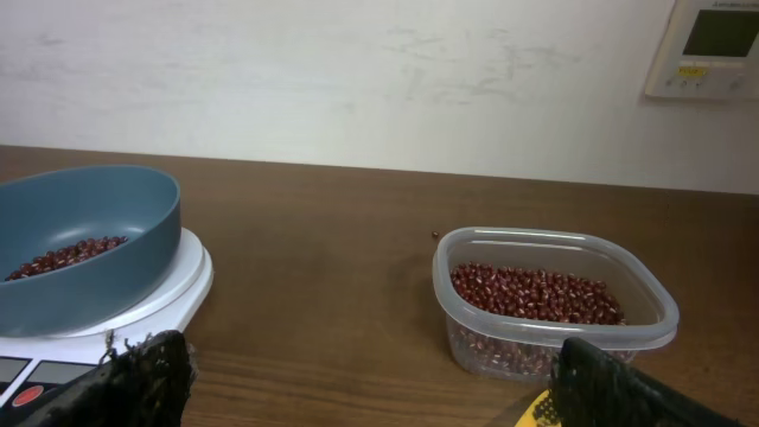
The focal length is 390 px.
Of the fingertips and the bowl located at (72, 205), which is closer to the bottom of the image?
the fingertips

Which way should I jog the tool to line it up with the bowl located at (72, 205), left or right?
left

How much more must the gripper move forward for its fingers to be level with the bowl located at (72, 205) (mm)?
243 mm

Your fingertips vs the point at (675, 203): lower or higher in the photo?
lower

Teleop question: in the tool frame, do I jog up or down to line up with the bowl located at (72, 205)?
down

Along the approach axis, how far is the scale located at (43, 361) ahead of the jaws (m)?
0.122 m

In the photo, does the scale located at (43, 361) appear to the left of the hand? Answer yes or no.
yes

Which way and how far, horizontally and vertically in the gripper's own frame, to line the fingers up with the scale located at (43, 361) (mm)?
229 mm to the left, 130 mm down

